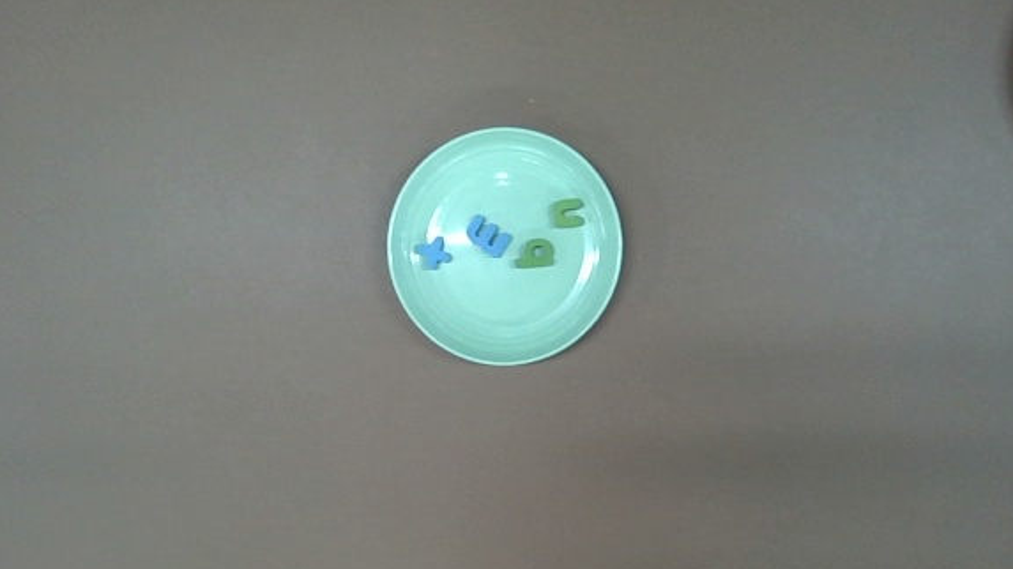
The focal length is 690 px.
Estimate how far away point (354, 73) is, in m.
0.588
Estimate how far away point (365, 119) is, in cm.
59.4
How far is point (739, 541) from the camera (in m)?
0.638
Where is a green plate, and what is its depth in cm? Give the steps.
Position in the image: (502, 317)
Edges: (505, 128), (505, 366)
Size in the image = 366 - 128 = 238 px
True size ~ 20.1 cm
Distance = focal length * true size / size in the image = 690 * 20.1 / 238 = 58.3 cm
